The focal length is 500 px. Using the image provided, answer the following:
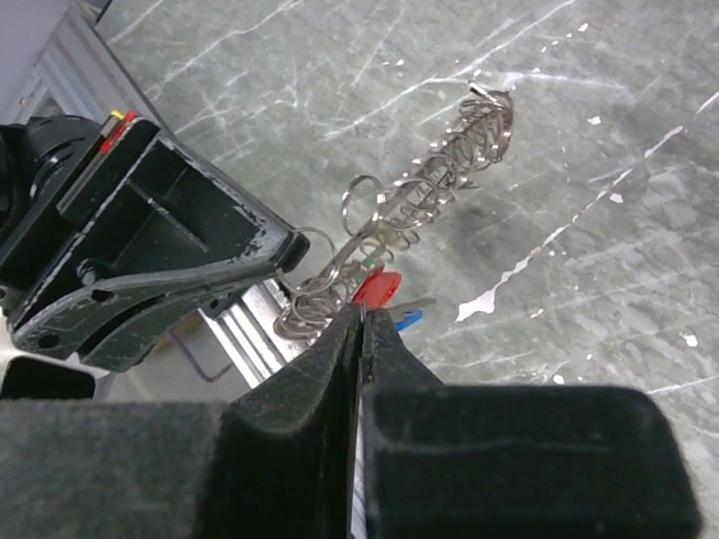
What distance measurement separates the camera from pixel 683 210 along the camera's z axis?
33.5 cm

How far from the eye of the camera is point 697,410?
33.7cm

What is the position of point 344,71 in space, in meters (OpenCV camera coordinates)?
(-0.013, -0.175, 0.438)

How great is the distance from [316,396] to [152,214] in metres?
0.151

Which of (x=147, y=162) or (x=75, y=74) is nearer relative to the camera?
(x=147, y=162)

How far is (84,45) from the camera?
56.6 centimetres

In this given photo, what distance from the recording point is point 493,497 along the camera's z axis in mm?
39

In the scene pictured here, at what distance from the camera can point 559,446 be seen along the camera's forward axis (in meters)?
0.039

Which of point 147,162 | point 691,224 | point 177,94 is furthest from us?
point 177,94

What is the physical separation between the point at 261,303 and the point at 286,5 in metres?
0.280

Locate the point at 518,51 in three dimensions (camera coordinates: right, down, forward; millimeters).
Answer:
(123, -169, 375)

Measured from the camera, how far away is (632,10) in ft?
1.118

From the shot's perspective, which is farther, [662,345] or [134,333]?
[662,345]

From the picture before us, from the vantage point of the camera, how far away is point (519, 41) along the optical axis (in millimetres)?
375

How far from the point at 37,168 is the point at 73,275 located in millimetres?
79

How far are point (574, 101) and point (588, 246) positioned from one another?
10.9 centimetres

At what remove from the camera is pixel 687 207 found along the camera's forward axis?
1.093ft

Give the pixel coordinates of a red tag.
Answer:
[379,288]
